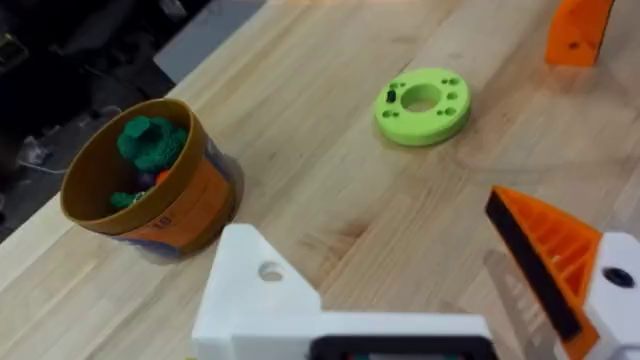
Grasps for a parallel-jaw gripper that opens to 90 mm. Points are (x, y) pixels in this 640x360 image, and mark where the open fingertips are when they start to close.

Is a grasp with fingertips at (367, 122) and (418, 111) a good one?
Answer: Yes

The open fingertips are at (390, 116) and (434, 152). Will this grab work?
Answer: No

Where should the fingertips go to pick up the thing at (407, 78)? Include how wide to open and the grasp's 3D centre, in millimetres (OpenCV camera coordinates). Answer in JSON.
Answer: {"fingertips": [[412, 160], [423, 108]], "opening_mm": 65, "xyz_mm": [97, -48, 348]}

